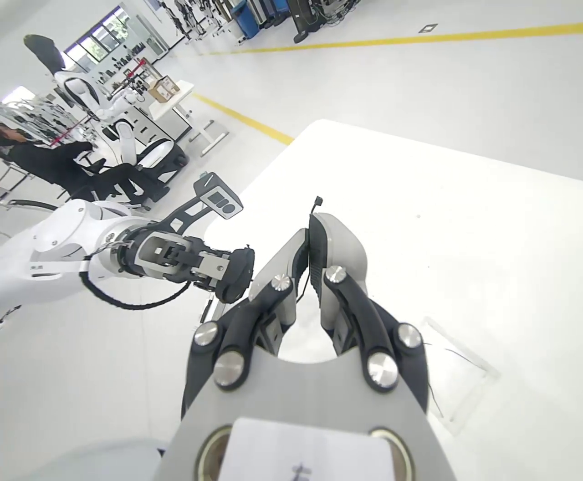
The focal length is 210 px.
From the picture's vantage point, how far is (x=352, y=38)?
2.524 meters

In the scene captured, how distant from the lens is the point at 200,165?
2621mm

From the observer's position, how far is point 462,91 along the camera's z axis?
1419 millimetres

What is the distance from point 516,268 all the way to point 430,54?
222.3cm

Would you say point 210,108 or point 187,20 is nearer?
point 210,108

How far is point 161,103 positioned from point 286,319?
3.278 metres

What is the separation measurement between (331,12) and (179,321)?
4442 millimetres

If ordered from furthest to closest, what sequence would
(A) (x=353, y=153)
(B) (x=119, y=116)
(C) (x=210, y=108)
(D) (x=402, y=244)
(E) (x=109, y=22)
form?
(E) (x=109, y=22)
(C) (x=210, y=108)
(B) (x=119, y=116)
(A) (x=353, y=153)
(D) (x=402, y=244)

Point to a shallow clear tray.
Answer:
(473,366)

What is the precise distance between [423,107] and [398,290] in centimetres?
166.2

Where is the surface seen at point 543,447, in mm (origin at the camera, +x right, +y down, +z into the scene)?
(264, 252, 222)

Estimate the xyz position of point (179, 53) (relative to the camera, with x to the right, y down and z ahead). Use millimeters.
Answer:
(-3589, -4742, 5638)

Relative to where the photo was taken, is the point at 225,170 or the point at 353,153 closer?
the point at 353,153

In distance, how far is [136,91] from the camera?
2.203 meters

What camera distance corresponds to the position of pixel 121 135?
2329 mm

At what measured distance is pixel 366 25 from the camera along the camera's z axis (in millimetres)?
2532

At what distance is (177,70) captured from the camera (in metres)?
5.175

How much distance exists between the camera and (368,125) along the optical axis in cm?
167.8
